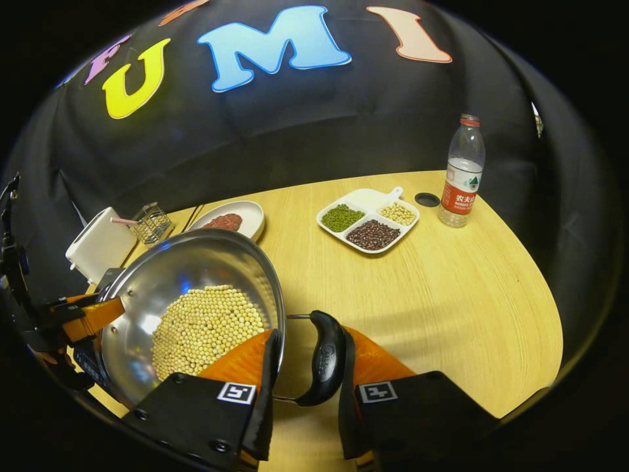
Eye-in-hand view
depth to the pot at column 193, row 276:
23.5 cm
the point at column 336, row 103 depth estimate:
42.2 cm
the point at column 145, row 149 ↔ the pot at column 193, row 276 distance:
59.1 cm
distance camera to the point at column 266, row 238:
41.3 cm
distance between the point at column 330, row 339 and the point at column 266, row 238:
33.1 cm
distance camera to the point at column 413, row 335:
20.8 cm
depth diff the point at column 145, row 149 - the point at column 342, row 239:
11.3 cm
